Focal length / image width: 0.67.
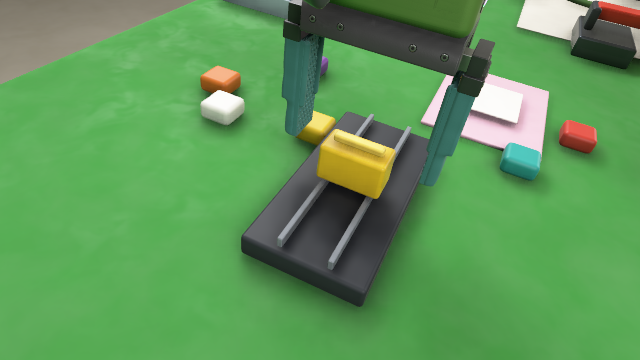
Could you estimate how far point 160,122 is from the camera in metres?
0.40

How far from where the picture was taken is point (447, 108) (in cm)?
25.9

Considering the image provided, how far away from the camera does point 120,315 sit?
0.835ft

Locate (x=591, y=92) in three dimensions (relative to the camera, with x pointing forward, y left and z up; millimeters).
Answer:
(547, -341, 110)

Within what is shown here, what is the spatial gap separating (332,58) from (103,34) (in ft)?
6.54

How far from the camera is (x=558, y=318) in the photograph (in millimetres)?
287

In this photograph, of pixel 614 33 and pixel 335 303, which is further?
pixel 614 33

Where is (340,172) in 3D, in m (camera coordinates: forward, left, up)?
(0.313, -0.015, 0.005)

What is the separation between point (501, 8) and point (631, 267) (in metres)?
0.57

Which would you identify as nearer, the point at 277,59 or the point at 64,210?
the point at 64,210

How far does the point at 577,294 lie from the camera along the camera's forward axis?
304mm

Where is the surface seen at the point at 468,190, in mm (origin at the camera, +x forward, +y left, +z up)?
(376, -128, -9)

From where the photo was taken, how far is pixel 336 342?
25.7 centimetres

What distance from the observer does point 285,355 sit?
247mm

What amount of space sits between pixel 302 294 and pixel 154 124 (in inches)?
8.67

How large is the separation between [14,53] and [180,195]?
2063mm

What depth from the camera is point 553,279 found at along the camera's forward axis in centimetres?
31.2

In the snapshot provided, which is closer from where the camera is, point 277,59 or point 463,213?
point 463,213

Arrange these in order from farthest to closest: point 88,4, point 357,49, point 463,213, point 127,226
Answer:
point 88,4 > point 357,49 > point 463,213 > point 127,226

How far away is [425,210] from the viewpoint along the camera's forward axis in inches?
13.81

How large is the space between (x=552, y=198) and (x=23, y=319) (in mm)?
399

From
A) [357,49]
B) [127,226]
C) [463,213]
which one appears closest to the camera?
[127,226]

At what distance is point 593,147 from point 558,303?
20.8 cm
